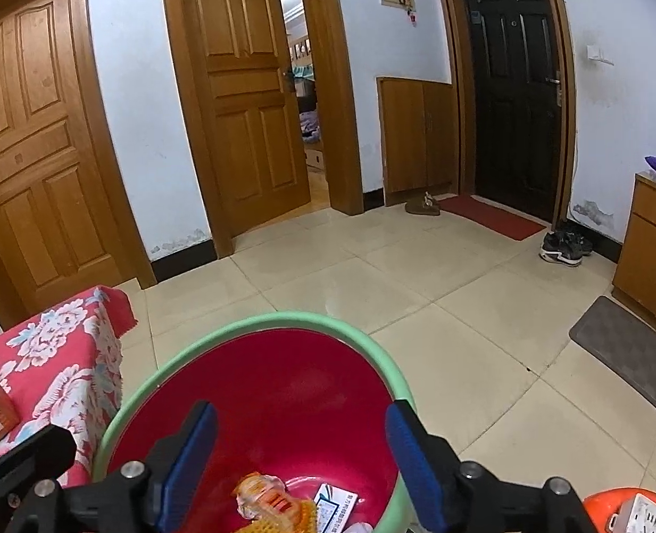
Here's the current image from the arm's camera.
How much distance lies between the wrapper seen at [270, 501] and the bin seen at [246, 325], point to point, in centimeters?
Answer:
~20.8 centimeters.
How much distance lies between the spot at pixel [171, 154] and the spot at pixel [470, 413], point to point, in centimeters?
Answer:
~157.2 centimeters.
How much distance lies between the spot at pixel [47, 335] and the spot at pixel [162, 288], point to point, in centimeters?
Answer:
~131.4 centimeters.
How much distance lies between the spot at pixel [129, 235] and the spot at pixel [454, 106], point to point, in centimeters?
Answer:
~225.9 centimeters.
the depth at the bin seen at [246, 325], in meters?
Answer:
~0.277 meters.
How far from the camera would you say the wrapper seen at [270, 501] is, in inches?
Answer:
~11.5 inches.
